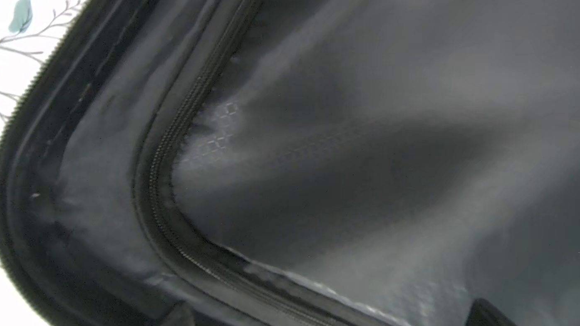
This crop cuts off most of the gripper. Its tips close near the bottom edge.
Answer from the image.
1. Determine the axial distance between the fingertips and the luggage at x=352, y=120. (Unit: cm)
~8.4 centimetres.
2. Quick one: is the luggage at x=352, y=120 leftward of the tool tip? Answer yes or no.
No.
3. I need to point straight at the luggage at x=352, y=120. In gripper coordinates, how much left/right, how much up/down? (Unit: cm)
Right by 1.5 centimetres, up by 3.5 centimetres.
